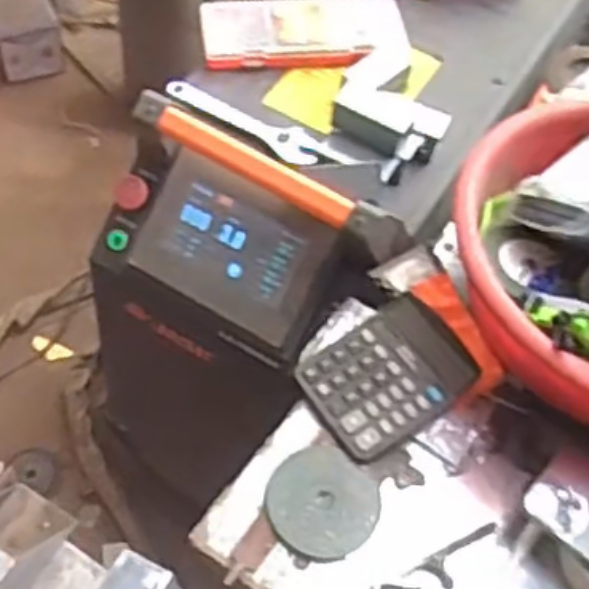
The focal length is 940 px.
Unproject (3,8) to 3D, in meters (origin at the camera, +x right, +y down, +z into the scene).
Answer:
(-0.644, -0.633, 2.052)

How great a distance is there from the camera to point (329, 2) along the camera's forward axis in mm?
1187

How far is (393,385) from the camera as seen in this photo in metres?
0.895

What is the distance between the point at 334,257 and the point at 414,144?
155 millimetres

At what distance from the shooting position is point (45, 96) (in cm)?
203.4

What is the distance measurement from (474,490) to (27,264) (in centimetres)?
117.7

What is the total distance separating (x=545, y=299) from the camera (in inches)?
34.19

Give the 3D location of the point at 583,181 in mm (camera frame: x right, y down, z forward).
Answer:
(283, -111, 931)

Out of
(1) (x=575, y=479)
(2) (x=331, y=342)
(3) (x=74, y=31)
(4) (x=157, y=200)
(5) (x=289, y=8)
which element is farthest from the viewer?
(3) (x=74, y=31)

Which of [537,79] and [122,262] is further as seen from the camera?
[537,79]

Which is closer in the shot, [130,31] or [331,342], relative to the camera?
[331,342]

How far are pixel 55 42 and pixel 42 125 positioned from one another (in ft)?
0.782

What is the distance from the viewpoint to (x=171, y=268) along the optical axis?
1.052 metres

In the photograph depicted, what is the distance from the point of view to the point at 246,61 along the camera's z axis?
1125 mm

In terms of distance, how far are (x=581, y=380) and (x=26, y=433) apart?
41.56 inches

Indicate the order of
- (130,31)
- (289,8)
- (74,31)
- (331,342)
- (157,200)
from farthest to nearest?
(74,31) → (130,31) → (289,8) → (157,200) → (331,342)

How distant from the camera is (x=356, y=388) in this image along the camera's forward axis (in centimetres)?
89.5

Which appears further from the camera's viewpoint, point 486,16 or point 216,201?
point 486,16

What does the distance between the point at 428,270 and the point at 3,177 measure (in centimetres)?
123.6

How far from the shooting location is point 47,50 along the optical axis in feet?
6.853

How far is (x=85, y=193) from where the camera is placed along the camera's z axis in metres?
1.897

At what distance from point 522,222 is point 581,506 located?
28.1 centimetres

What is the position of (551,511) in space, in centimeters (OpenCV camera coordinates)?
(21.9, 18.6, 80.9)
